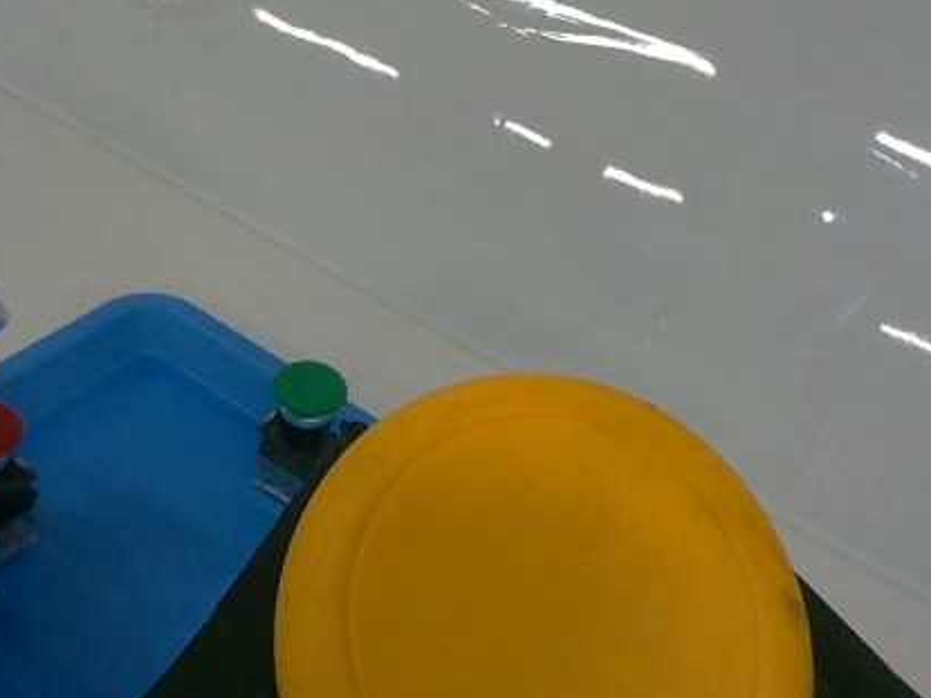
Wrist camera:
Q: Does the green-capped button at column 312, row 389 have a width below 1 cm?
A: nope
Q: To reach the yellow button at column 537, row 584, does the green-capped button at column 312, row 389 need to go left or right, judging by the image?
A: right
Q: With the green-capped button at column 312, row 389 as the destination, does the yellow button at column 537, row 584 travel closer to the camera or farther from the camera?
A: farther
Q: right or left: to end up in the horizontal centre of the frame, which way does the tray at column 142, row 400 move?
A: right
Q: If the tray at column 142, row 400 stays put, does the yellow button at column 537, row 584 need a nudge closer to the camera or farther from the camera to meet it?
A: farther
